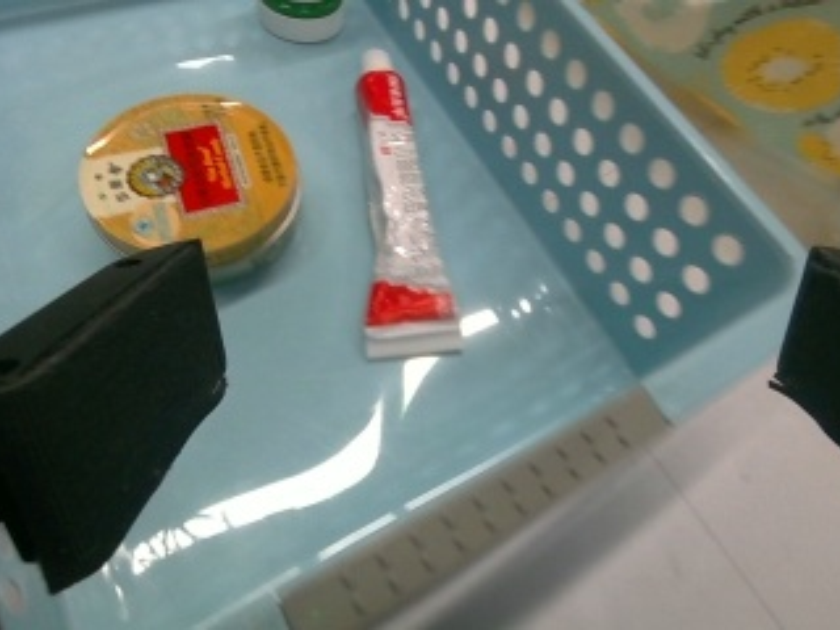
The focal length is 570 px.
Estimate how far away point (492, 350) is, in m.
0.207
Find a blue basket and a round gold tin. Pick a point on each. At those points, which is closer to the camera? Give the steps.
Blue basket: pixel (694, 263), depth ≈ 16.9 cm
Round gold tin: pixel (187, 179), depth ≈ 18.9 cm
Comparison: 16.9 < 18.9
Answer: blue basket
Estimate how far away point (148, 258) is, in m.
0.075
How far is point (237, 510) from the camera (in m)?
0.168
